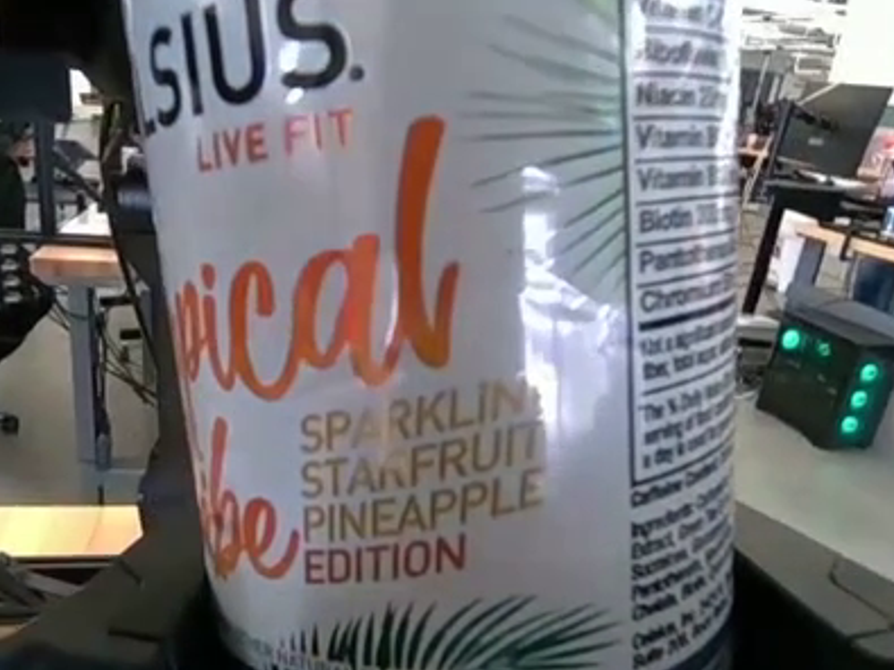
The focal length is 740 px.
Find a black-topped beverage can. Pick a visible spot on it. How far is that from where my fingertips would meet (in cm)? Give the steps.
Where the fingertips would meet: pixel (450, 510), depth ≈ 10.9 cm
Black-topped beverage can: pixel (442, 143), depth ≈ 5.7 cm
Ahead = object depth − fingertip depth = 5.7 − 10.9 = -5.2 cm
Right of the fingertips ≈ -0.6 cm
Down from the fingertips ≈ -3.7 cm
Distance = √(ahead² + right² + down²) = √((-5.2)² + (-0.6)² + (-3.7)²) = 6.4 cm
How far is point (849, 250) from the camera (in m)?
3.423
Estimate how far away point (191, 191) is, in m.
0.065
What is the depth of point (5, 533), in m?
0.766
